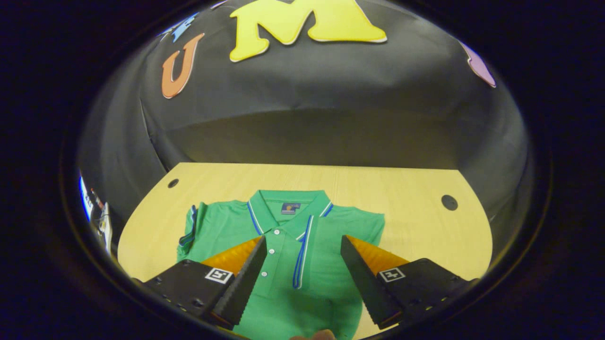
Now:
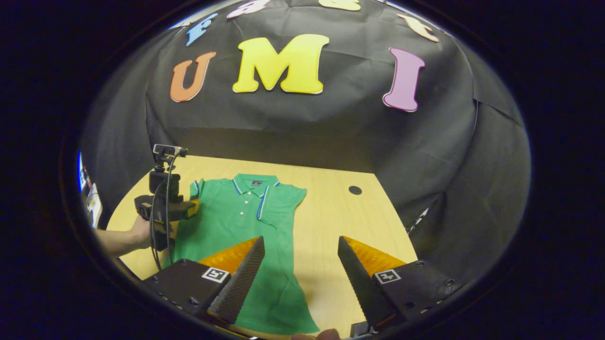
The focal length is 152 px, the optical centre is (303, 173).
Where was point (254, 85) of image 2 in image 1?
[263, 44]
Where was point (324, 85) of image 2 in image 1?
[385, 31]
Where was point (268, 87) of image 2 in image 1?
[287, 40]
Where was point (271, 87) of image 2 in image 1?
[291, 40]
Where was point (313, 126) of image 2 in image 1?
[385, 97]
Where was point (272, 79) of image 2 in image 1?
[290, 30]
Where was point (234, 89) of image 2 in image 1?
[232, 57]
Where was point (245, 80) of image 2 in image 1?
[246, 42]
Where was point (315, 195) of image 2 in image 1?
[398, 228]
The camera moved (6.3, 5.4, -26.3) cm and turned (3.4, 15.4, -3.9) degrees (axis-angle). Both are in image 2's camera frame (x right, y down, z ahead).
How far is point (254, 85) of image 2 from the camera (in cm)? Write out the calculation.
In image 1: (263, 44)
Lens distortion: too large to triangulate
Estimated depth: about 44.6 cm
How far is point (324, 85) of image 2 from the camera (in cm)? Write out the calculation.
In image 1: (385, 31)
Lens distortion: too large to triangulate
Estimated depth: about 42.9 cm
